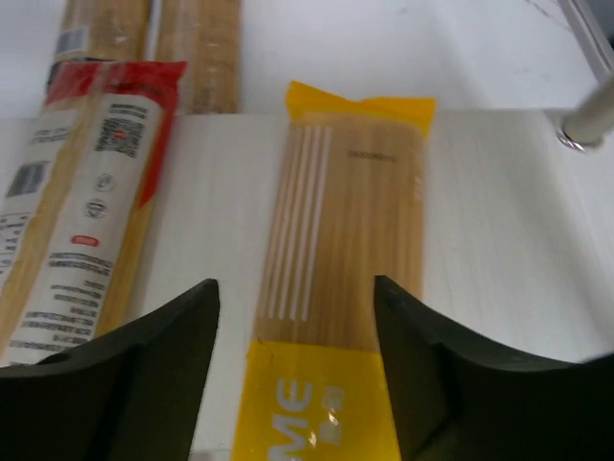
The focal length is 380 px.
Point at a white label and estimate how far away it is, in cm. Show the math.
Pixel: (60, 316)
Opposite edges: (58, 223), (120, 247)
Size in the image = sqrt((120 - 58)^2 + (247 - 223)^2) = 66 px
Physical size ≈ 3.1 cm
Depth = focal length * physical size / size in the image = 380 * 3.1 / 66 = 17.8 cm
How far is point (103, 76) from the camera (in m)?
0.227
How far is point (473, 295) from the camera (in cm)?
20.6
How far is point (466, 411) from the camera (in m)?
0.062
